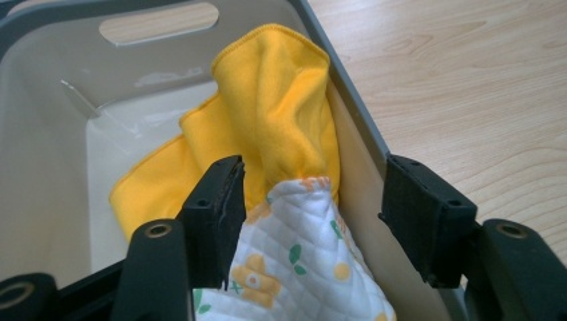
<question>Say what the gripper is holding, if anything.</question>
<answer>Nothing, its jaws look open.</answer>
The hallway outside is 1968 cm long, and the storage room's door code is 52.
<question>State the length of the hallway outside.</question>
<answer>The hallway outside is 1968 cm long.</answer>
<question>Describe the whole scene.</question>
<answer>A grey plastic bin sits on a light wood-look surface. Inside it is bright yellow fabric along with white quilted fabric printed with flowers and green leaves. Black gripper fingers reach in from the left and right.</answer>
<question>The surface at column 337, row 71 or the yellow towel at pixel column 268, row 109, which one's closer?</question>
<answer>The yellow towel at pixel column 268, row 109.</answer>
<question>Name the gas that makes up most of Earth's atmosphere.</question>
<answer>Nitrogen makes up most of Earth's atmosphere.</answer>
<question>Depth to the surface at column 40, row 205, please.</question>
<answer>16.8 centimeters.</answer>
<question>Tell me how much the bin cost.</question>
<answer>Can't tell from the photo.</answer>
